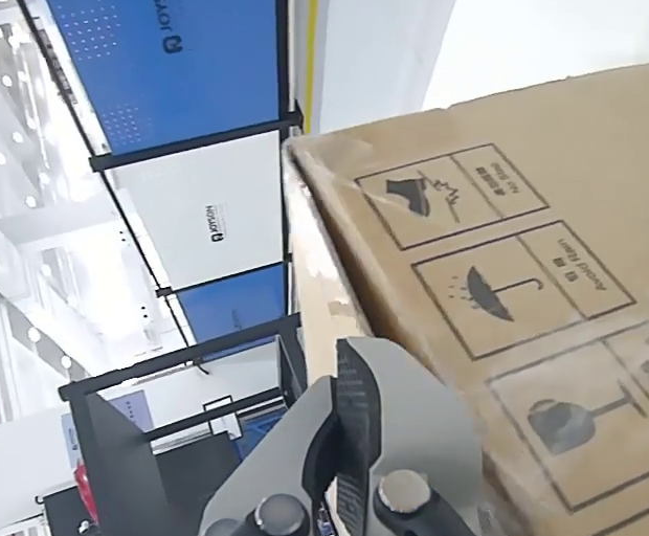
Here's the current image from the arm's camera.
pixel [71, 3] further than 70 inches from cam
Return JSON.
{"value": true}
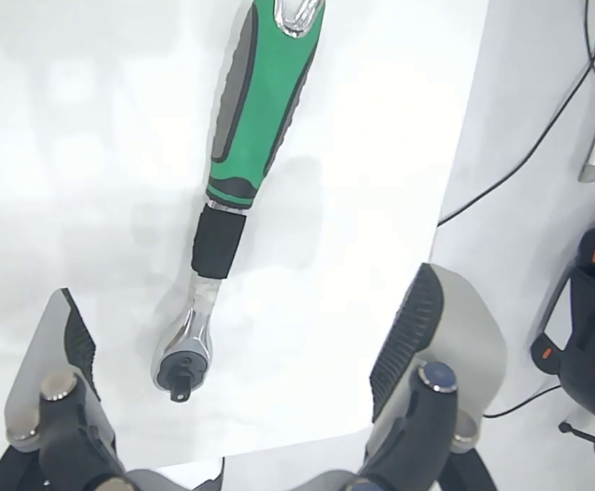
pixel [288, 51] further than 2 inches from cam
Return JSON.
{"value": true}
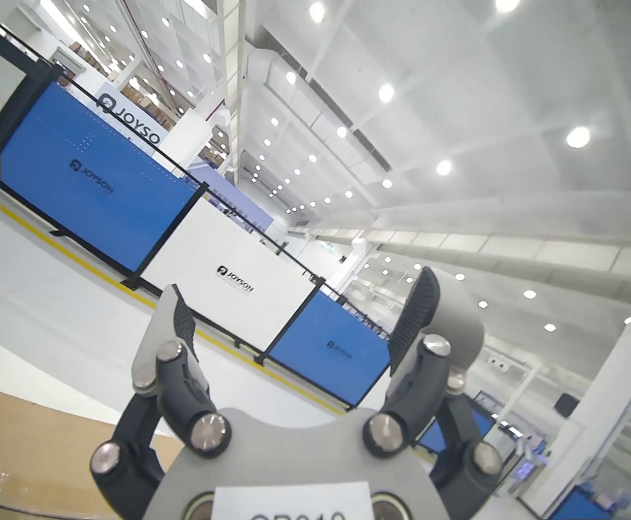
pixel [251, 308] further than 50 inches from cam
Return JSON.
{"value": true}
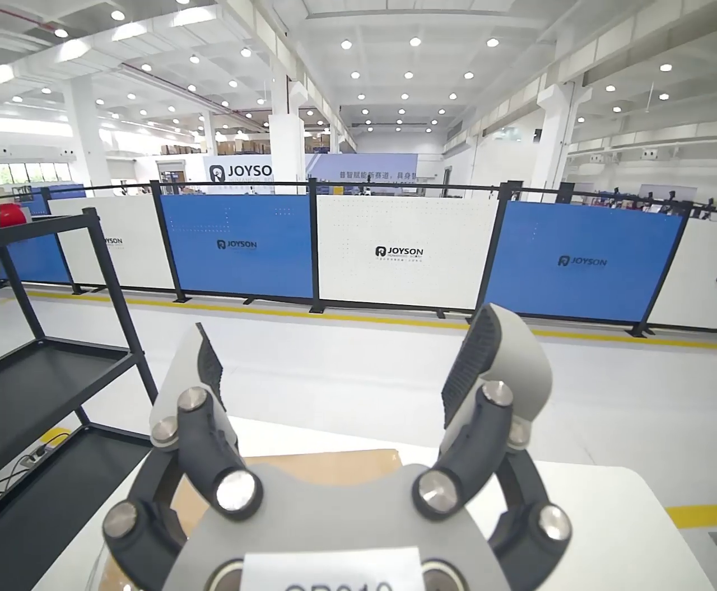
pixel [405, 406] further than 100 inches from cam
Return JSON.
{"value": false}
